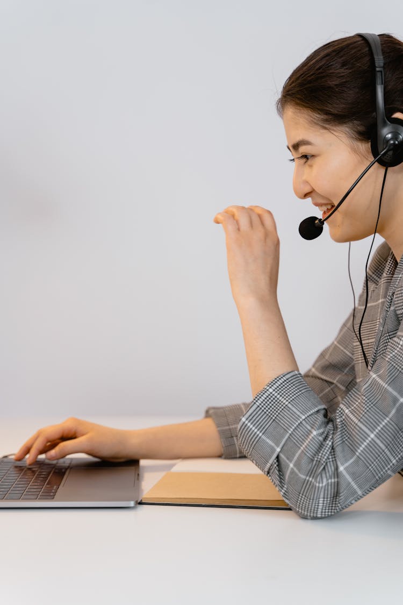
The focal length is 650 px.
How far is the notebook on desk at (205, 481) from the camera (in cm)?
94.0
